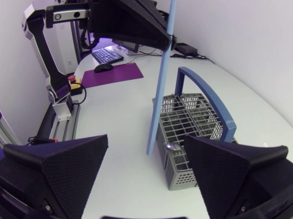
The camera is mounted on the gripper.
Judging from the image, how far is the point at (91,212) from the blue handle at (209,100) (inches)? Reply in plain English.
Straight-line distance, the point at (91,212) to the blue handle at (209,100): 13.5 inches.
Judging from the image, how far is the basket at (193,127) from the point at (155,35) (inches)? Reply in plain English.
Straight-line distance, the basket at (193,127) to the point at (155,35): 8.9 inches.
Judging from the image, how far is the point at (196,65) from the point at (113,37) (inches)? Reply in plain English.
Straight-line distance, the point at (196,65) to the point at (113,37): 33.8 inches.
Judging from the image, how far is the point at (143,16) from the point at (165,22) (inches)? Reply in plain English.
Straight-line distance, the point at (143,16) to the point at (165,22): 0.9 inches.
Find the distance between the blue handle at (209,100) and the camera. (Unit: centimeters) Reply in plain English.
The range from the camera to the blue handle at (209,100) is 20.1 centimeters.
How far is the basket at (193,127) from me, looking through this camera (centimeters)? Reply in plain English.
In camera coordinates, the basket at (193,127) has a depth of 27.8 centimeters.
